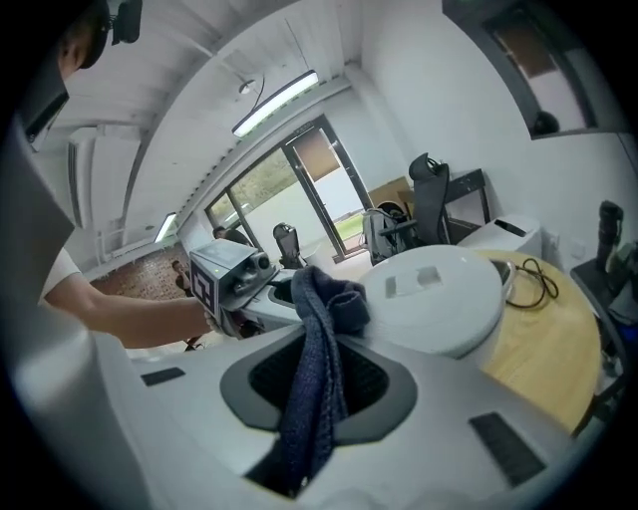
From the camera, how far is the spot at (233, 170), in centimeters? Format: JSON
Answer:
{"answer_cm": 248}
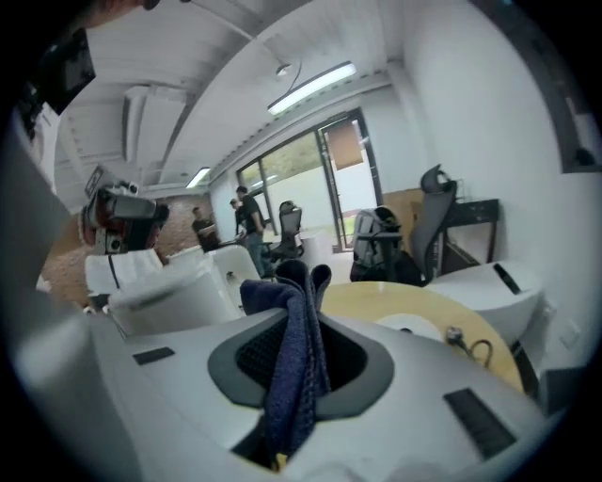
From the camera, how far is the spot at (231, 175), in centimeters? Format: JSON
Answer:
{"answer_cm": 358}
